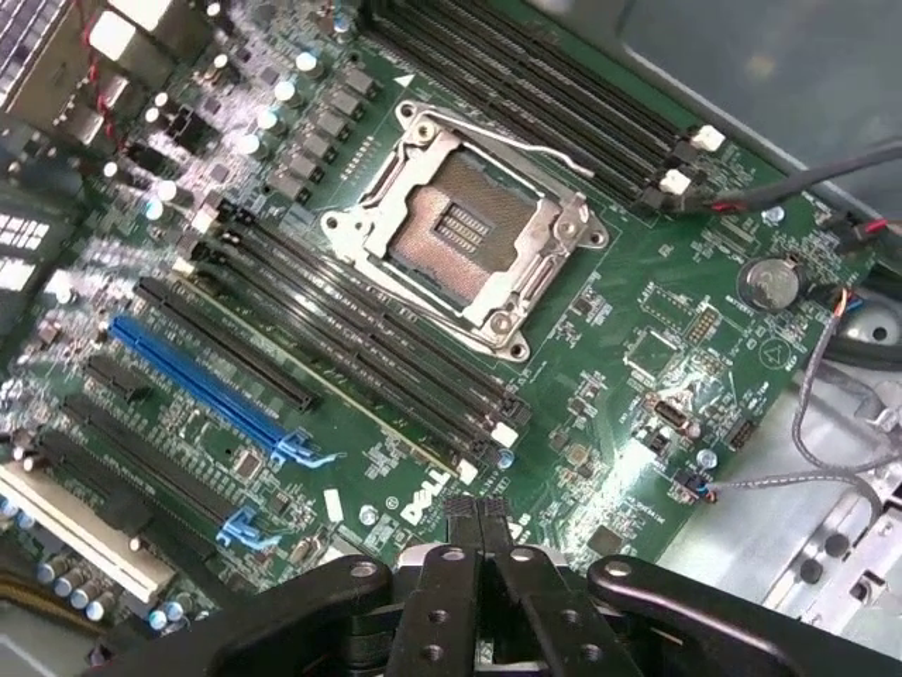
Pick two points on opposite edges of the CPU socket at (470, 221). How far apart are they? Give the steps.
True span ≈ 8.3 cm
Edges: (385, 162), (553, 278)
Apparent span = √((553 - 385)² + (278 - 162)²) = 204 px
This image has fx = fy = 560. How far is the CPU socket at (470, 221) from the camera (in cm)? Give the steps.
Distance = focal length × true span / apparent span = 560 × 8.3 / 204 = 22.8 cm
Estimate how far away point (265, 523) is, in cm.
24.0
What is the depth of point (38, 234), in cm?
22.9
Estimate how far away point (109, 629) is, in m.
0.229
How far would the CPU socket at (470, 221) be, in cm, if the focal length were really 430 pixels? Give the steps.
Distance = focal length × true span / apparent span = 430 × 8.3 / 204 = 17.5 cm
